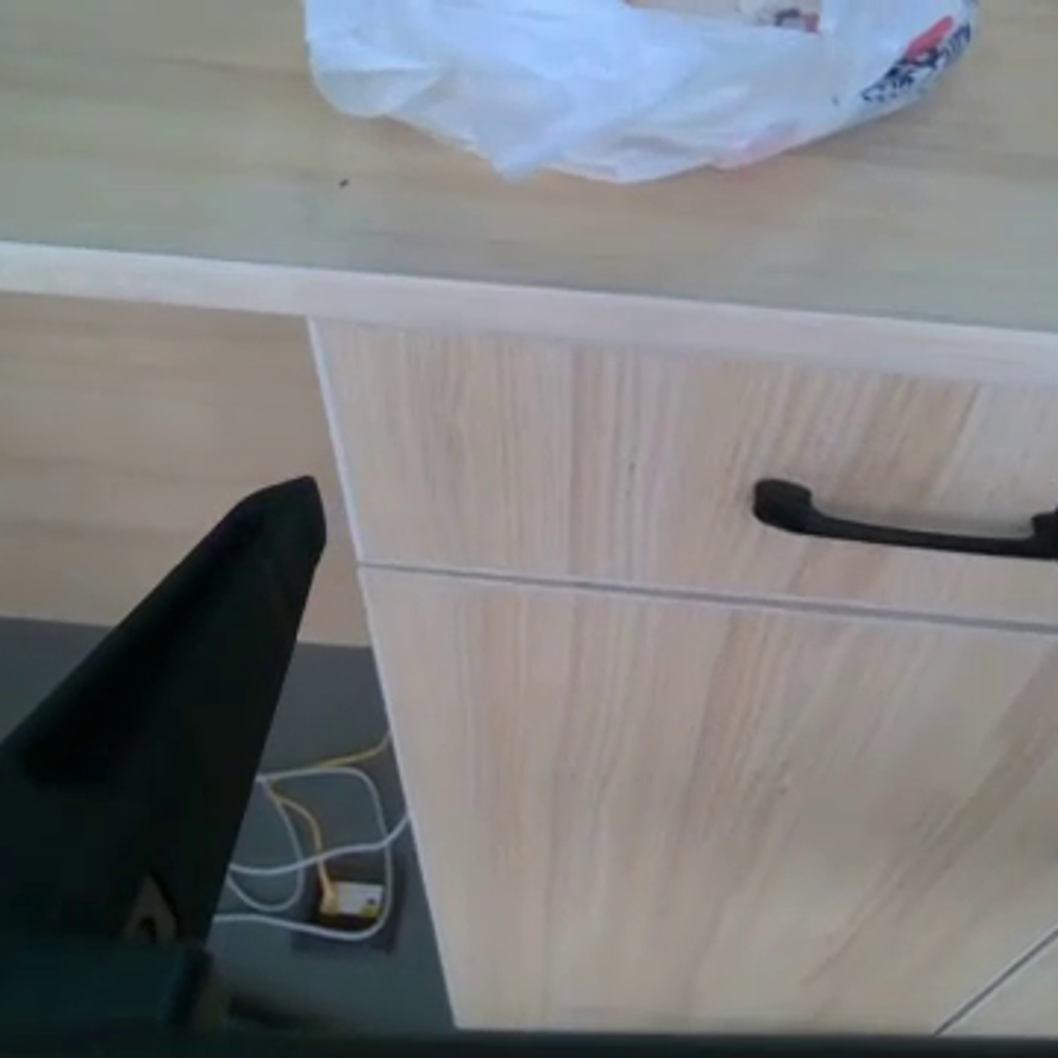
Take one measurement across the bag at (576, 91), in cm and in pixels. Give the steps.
Physical size ≈ 20.9 cm
Edge pixels: (321, 91), (927, 91)
Apparent size = 927 - 321 = 606 px
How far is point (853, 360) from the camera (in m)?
0.298
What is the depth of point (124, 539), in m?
1.153
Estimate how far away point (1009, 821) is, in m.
0.515
